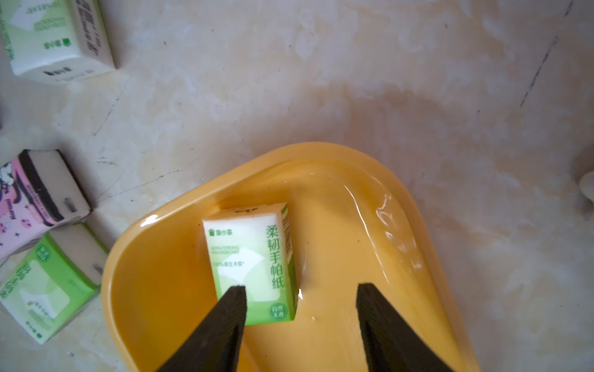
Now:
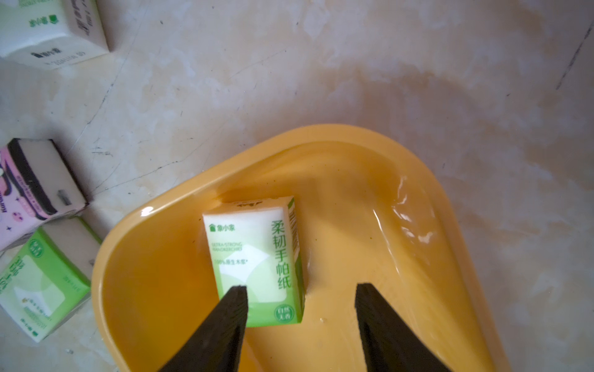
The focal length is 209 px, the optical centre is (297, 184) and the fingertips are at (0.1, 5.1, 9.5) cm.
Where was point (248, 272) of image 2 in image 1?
[244, 273]
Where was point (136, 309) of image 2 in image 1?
[141, 308]
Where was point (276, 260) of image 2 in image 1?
[270, 262]
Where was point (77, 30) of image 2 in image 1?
[87, 51]
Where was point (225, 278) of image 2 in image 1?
[223, 279]
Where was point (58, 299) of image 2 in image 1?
[63, 302]
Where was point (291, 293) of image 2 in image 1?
[284, 292]
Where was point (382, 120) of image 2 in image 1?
[367, 132]
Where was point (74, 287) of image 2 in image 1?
[79, 289]
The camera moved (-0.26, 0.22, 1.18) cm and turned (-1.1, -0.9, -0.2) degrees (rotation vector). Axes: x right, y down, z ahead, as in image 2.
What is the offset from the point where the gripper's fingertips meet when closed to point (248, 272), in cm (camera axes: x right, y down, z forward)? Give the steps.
Same point in image 1: (244, 273)
Lens distortion: small
Corrected for the turn = (244, 273) rotated by (1.1, 0.9, 0.2) degrees = (248, 268)
Parallax in y = 268 - 272 = -4 px, too small to triangulate
Depth by eye ≈ 12.4 cm
Right of the camera ≈ -2.9 cm
Down from the camera ≈ 4.9 cm
Offset = (right, down, depth) - fingertips = (-2.9, 4.9, 12.4) - (0.1, 5.1, 9.5) = (-3.0, -0.2, 2.9) cm
Between the fingers? no
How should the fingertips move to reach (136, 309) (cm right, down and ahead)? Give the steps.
Same point in image 1: (141, 308)
Lens distortion: small
Corrected for the turn = (141, 308) rotated by (1.1, 0.9, 0.2) degrees = (147, 301)
Parallax in x = 147 - 136 = 11 px
Pixels from centre = 147 - 297 = -150 px
Depth = (focal length · move right - pixels from centre · move ahead) / parallax = (209 · (-0.26) - (-150) · 1.18) / 11 = (-54.34 - (-177)) / 11 = 122.66 / 11 = 11.2 cm
Right of the camera ≈ -8.7 cm
Down from the camera ≈ 6.3 cm
Offset = (right, down, depth) - fingertips = (-8.7, 6.3, 11.2) - (0.1, 5.1, 9.5) = (-8.8, 1.2, 1.7) cm
Between the fingers? no
